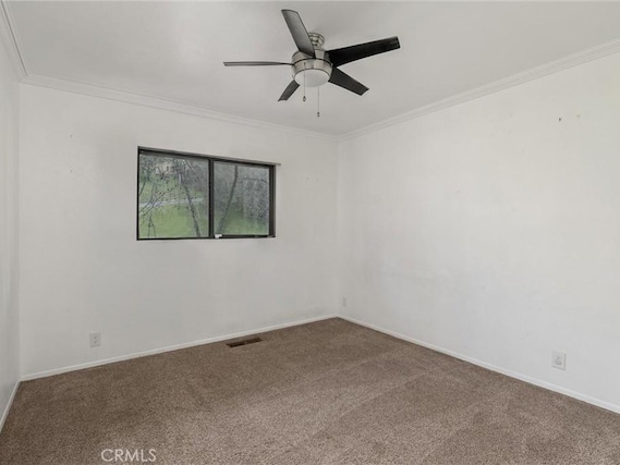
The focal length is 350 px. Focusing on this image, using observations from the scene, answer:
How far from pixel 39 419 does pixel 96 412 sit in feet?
1.03

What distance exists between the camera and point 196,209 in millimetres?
3606

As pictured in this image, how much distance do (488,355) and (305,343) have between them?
1.71m

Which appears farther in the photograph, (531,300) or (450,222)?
(450,222)

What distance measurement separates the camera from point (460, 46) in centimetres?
234

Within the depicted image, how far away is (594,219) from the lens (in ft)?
8.00

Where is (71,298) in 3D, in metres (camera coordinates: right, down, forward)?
(-2.00, 0.56, 2.87)

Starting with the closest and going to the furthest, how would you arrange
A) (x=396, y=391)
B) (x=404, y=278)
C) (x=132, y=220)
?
(x=396, y=391), (x=132, y=220), (x=404, y=278)

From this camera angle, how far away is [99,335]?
2.99 m

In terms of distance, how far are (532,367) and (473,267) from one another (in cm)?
89

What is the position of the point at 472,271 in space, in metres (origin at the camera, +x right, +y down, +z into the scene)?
(1.48, 0.36, 3.17)

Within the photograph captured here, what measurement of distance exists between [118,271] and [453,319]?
123 inches

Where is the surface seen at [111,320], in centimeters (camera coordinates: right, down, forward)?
(-177, 79, 305)

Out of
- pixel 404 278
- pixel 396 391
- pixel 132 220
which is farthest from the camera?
pixel 404 278

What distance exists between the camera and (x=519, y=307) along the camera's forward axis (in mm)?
2832

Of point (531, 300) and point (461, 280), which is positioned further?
point (461, 280)

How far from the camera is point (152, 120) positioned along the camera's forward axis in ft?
10.6

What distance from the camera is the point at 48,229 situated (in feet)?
9.06

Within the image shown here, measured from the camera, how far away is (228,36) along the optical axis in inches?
85.1

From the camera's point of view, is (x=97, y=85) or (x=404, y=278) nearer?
(x=97, y=85)

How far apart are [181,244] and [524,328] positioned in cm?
314

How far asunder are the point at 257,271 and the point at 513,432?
8.91 feet

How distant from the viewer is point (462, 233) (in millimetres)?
3244
